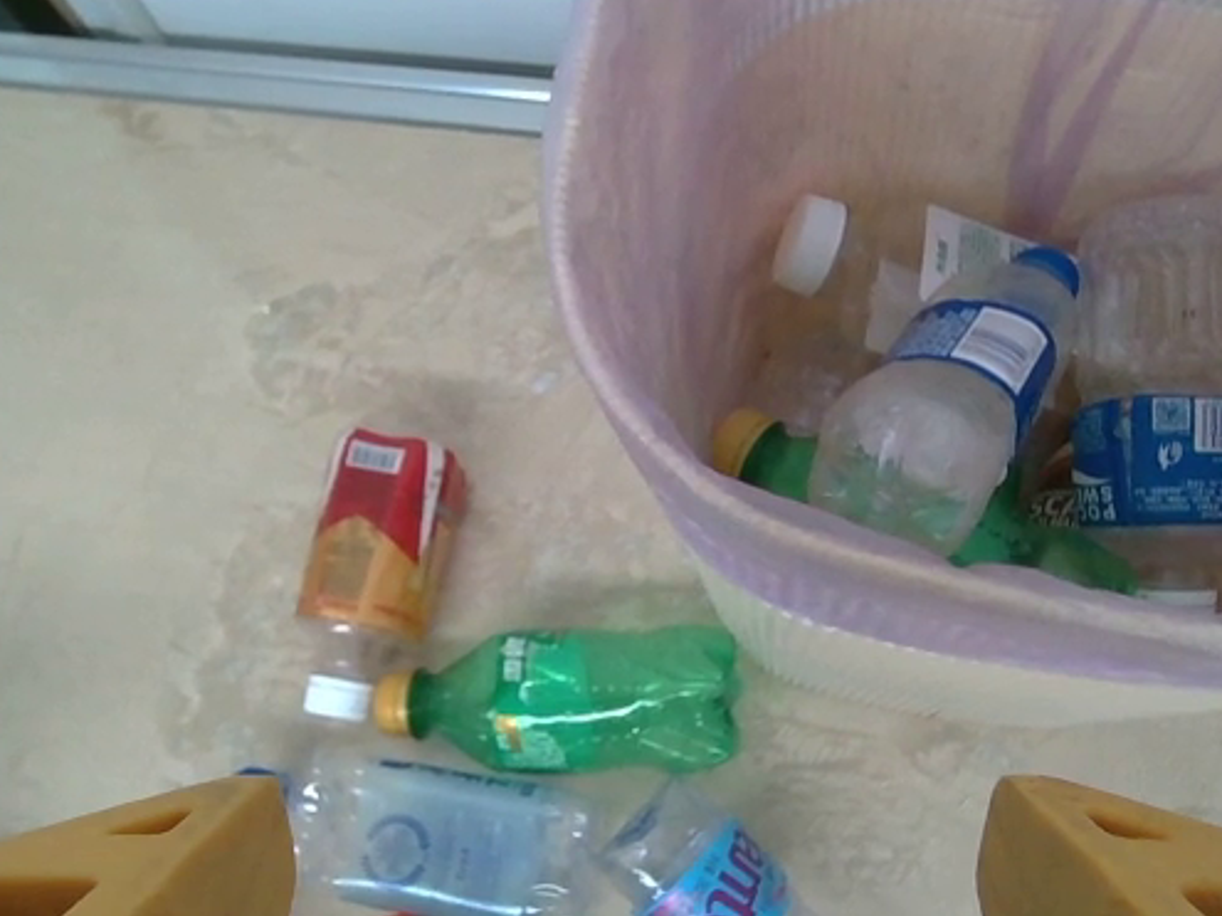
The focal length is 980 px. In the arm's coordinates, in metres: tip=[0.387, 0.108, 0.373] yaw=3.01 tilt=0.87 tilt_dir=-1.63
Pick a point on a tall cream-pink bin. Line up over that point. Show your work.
Tall cream-pink bin: at (586, 208)
Where the gripper would land: (706, 863)
Error right in the image ~ -0.015 m
Error up in the image ~ 0.120 m
Image right, in the arm's axes = (cos(yaw), sin(yaw)) = (cos(3.01), sin(3.01)) = (-0.991, 0.131)
Image up, in the arm's axes = (-sin(yaw), cos(yaw)) = (-0.131, -0.991)
Move = error right * image right + error up * image up = -0.015 * (-0.991, 0.131) + 0.120 * (-0.131, -0.991) = (-0.001, -0.121) m
Goal = tip + move = (0.387, 0.108) + (-0.001, -0.121) = (0.386, -0.013) m
Length of the move = sqrt((-0.001)**2 + (-0.121)**2) = 0.121 m
Lined up already (within 0.02 m)? 0.121 >= 0.02, so no
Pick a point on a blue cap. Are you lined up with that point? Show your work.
Blue cap: at (1052, 265)
Where the gripper would land: (706, 863)
Error right in the image ~ 0.139 m
Error up in the image ~ 0.209 m
Image right, in the arm's axes = (cos(yaw), sin(yaw)) = (cos(3.01), sin(3.01)) = (-0.991, 0.131)
Image up, in the arm's axes = (-sin(yaw), cos(yaw)) = (-0.131, -0.991)
Move = error right * image right + error up * image up = 0.139 * (-0.991, 0.131) + 0.209 * (-0.131, -0.991) = (-0.165, -0.189) m
Goal = tip + move = (0.387, 0.108) + (-0.165, -0.189) = (0.222, -0.081) m
Length of the move = sqrt((-0.165)**2 + (-0.189)**2) = 0.251 m
Lined up (within 0.02 m)? 0.251 >= 0.02, so no
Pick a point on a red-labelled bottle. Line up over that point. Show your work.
Red-labelled bottle: at (374, 539)
Where the gripper would land: (706, 863)
Error right in the image ~ -0.144 m
Error up in the image ~ 0.134 m
Image right, in the arm's axes = (cos(yaw), sin(yaw)) = (cos(3.01), sin(3.01)) = (-0.991, 0.131)
Image up, in the arm's axes = (-sin(yaw), cos(yaw)) = (-0.131, -0.991)
Move = error right * image right + error up * image up = -0.144 * (-0.991, 0.131) + 0.134 * (-0.131, -0.991) = (0.125, -0.152) m
Goal = tip + move = (0.387, 0.108) + (0.125, -0.152) = (0.512, -0.044) m
Length of the move = sqrt(0.125**2 + (-0.152)**2) = 0.197 m
Lined up already (within 0.02 m)? 0.197 >= 0.02, so no
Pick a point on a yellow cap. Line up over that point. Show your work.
Yellow cap: at (393, 704)
Where the gripper would land: (706, 863)
Error right in the image ~ -0.137 m
Error up in the image ~ 0.066 m
Image right, in the arm's axes = (cos(yaw), sin(yaw)) = (cos(3.01), sin(3.01)) = (-0.991, 0.131)
Image up, in the arm's axes = (-sin(yaw), cos(yaw)) = (-0.131, -0.991)
Move = error right * image right + error up * image up = -0.137 * (-0.991, 0.131) + 0.066 * (-0.131, -0.991) = (0.127, -0.083) m
Goal = tip + move = (0.387, 0.108) + (0.127, -0.083) = (0.514, 0.025) m
Length of the move = sqrt(0.127**2 + (-0.083)**2) = 0.152 m
Lined up already (within 0.02 m)? 0.152 >= 0.02, so no
